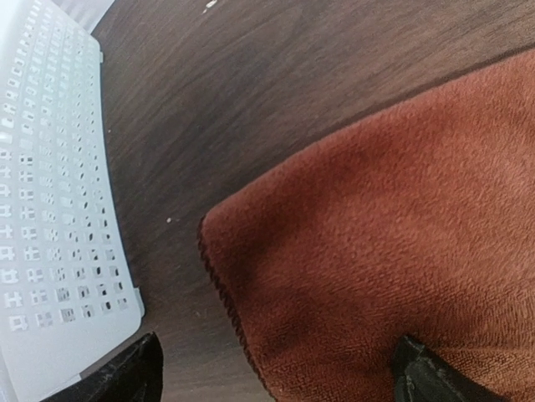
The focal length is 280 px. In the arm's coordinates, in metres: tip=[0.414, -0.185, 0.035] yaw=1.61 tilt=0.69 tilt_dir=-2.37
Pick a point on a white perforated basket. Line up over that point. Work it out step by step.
White perforated basket: at (50, 184)
Where the gripper would land: (298, 339)
Error right in the image ≈ -0.132 m
Error up in the image ≈ 0.069 m
Image right, in the arm's axes = (cos(yaw), sin(yaw)) = (cos(1.61), sin(1.61)) = (-0.039, 0.999)
Image up, in the arm's axes = (-sin(yaw), cos(yaw)) = (-0.999, -0.039)
Move = error right × image right + error up × image up = -0.132 × (-0.039, 0.999) + 0.069 × (-0.999, -0.039) = (-0.064, -0.135) m
Goal = tip + move = (0.414, -0.185) + (-0.064, -0.135) = (0.350, -0.320) m
Distance to move = √((-0.064)² + (-0.135)²) = 0.149 m
Lined up already (within 0.02 m)? 0.149 ≥ 0.02, so no
